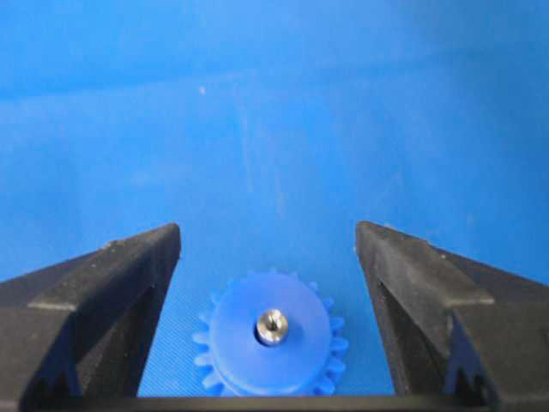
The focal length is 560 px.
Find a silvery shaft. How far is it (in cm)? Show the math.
Pixel: (272, 325)
Edge pixels: (271, 309), (271, 346)
Span in pixels = 346 - 309 = 37 px
True span ≈ 1.4 cm
Depth = focal length * true span / span in pixels = 560 * 1.4 / 37 = 21.2 cm
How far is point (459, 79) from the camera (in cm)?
34.7
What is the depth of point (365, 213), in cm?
29.7
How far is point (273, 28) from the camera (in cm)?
37.2
